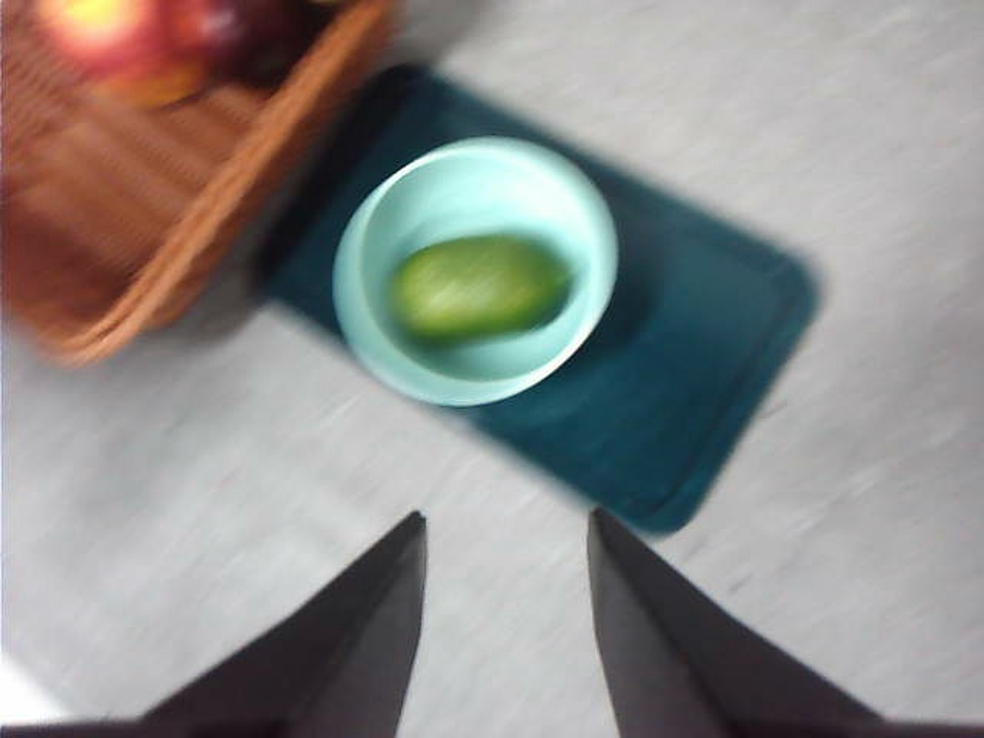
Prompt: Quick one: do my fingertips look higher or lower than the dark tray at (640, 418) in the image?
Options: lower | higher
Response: lower

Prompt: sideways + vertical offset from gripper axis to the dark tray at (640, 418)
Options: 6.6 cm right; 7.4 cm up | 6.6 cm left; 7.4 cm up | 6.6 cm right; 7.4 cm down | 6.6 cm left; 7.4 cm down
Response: 6.6 cm right; 7.4 cm down

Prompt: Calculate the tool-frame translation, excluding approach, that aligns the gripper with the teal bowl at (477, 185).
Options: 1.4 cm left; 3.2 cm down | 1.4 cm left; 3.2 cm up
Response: 1.4 cm left; 3.2 cm up

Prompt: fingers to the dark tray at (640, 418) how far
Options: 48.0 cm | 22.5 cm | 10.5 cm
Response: 22.5 cm

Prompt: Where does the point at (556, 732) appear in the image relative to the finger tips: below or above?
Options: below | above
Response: below

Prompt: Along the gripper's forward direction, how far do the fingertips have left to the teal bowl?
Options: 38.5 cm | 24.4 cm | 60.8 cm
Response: 24.4 cm

